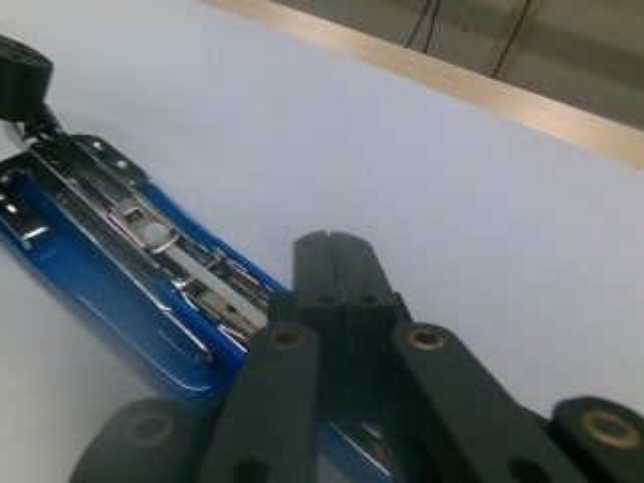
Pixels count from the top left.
camera-to-spot at (230,168) distance = 21.0 centimetres
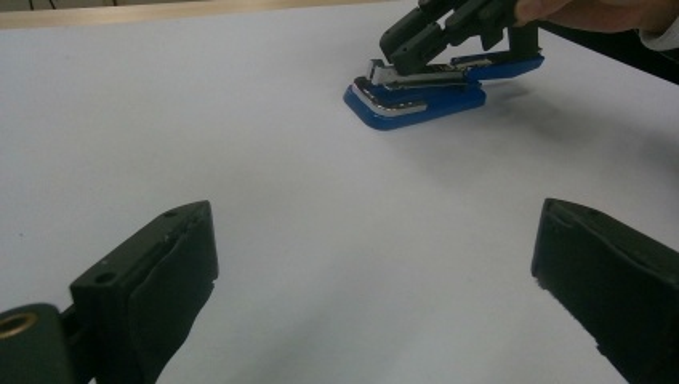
camera-to-spot at (588,261) distance = 7.3 centimetres
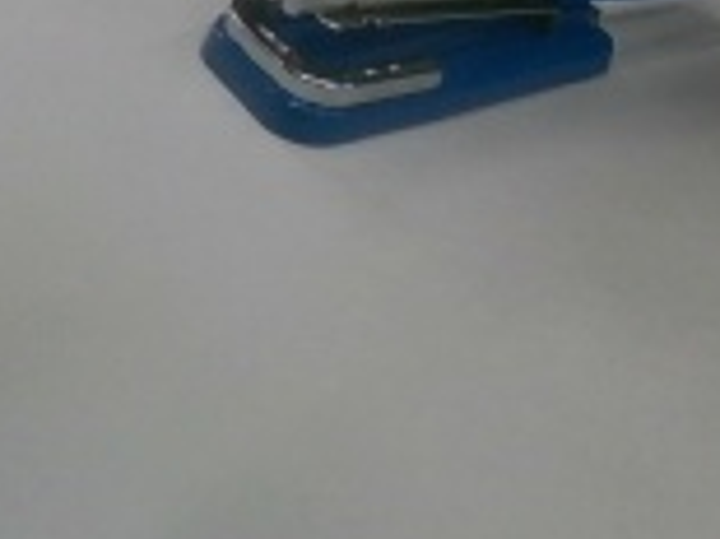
camera-to-spot at (601,476) distance = 21.7 centimetres
